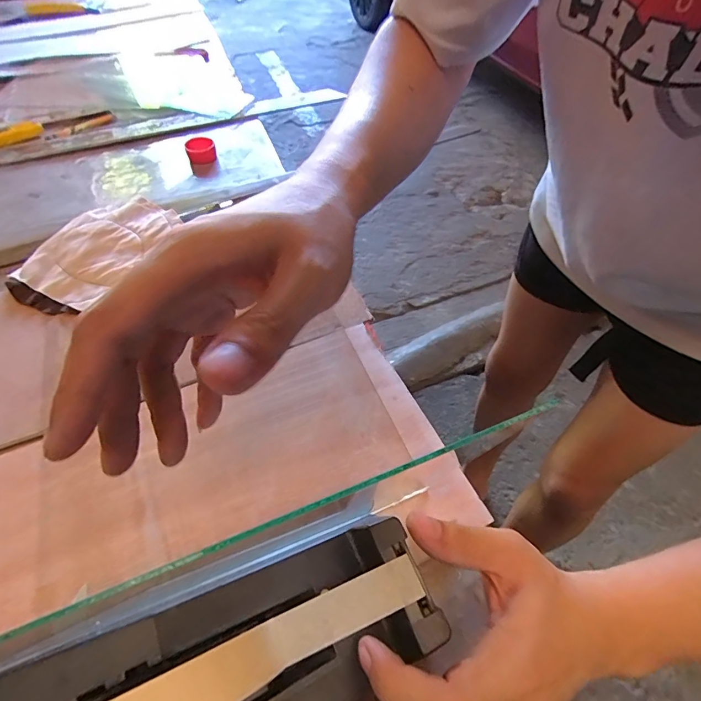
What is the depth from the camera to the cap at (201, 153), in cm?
56.4
